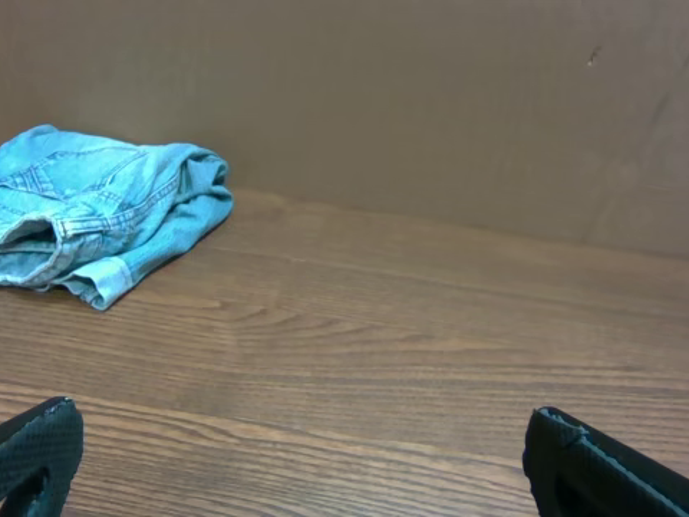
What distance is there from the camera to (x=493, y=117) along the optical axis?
1.833 ft

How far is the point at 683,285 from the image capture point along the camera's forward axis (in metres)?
0.60

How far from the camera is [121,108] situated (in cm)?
55.3

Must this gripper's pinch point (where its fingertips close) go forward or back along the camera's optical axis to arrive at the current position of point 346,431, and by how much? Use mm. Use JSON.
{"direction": "forward", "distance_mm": 210}

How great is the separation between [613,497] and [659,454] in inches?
13.42

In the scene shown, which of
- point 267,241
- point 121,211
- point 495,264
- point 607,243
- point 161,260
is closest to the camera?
point 121,211

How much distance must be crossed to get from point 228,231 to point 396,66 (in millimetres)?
263

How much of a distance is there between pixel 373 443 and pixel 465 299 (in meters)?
0.22

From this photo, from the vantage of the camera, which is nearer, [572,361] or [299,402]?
[299,402]

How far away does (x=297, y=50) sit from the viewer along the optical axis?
517 millimetres

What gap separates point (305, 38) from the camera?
50.9cm

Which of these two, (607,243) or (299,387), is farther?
(607,243)

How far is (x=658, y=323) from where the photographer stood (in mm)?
506

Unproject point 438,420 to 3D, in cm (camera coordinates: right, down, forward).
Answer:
(6.5, 11.3, 33.0)

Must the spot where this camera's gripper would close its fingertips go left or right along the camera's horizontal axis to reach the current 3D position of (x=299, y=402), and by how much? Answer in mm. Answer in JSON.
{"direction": "left", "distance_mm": 23}

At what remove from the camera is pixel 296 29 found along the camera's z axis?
504 mm

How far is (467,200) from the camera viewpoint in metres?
0.62

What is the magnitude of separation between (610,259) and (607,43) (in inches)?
10.35

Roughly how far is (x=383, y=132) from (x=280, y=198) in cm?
15.5

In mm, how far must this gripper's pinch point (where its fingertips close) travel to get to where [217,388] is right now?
239

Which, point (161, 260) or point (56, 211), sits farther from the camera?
point (161, 260)

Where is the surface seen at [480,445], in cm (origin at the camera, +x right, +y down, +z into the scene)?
(9.0, 12.5, 31.7)

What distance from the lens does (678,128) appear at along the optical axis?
56.9 centimetres

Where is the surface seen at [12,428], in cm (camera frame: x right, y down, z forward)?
(-5.5, 2.8, 7.2)

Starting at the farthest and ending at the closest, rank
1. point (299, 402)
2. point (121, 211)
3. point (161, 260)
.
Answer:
point (161, 260)
point (121, 211)
point (299, 402)

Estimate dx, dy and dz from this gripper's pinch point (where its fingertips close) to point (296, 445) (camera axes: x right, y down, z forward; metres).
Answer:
(-0.022, 0.082, 0.192)
